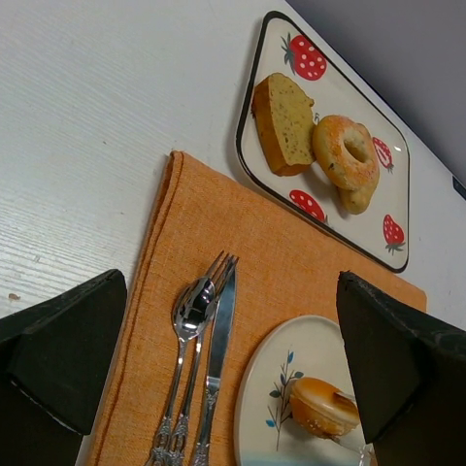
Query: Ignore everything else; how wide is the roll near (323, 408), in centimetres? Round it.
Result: It's about 5 centimetres across.
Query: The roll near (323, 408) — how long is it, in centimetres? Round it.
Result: 7 centimetres, roughly.
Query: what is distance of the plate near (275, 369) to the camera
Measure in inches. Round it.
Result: Looks like 15 inches.
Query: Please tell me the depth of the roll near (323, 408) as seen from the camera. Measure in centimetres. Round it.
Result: About 34 centimetres from the camera.
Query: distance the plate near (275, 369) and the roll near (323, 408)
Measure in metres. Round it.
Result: Roughly 0.06 metres.
